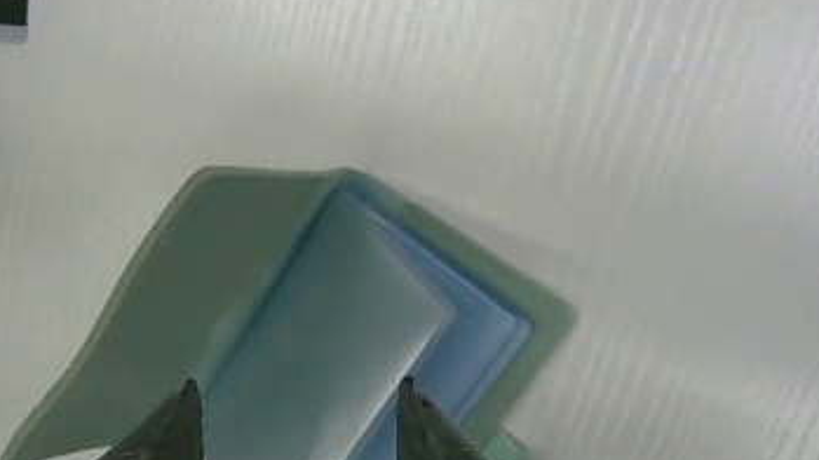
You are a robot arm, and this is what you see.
Input: how much left or right till im lined up with the pockets near [289, 428]
(Unit: cm)
Output: 0.6 cm left
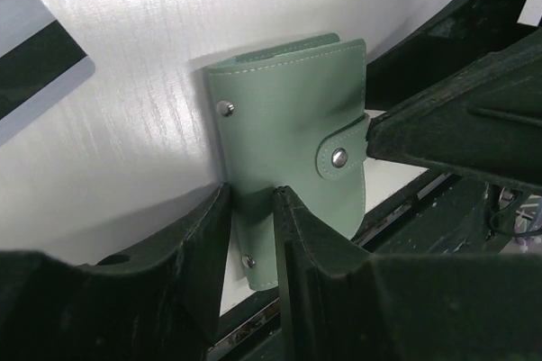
Input: how much left or right till im lined up with the card holder near [286, 127]
(Unit: cm)
Output: 1.6 cm right
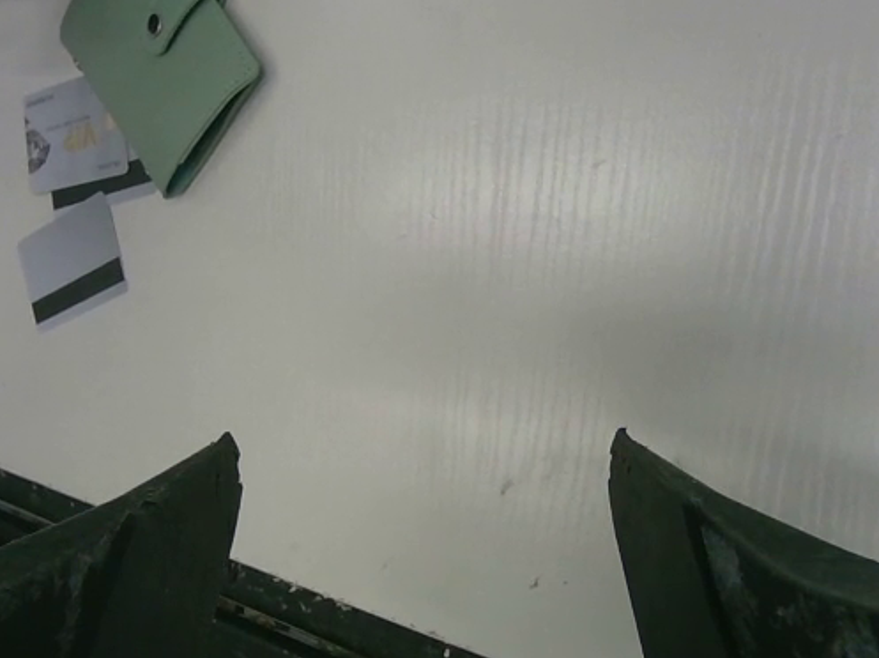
Input: how much left or right till im lined up with the holder near [165, 34]
a. 11.8 cm left
b. 11.8 cm right
Output: a
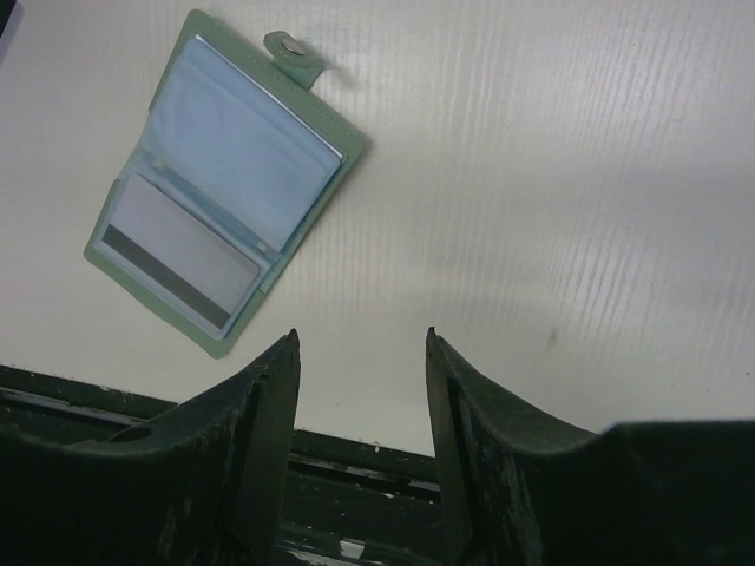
Input: how much left or right till im lined up with the silvery card near [177, 252]
a. 11.0 cm left
b. 11.0 cm right
Output: a
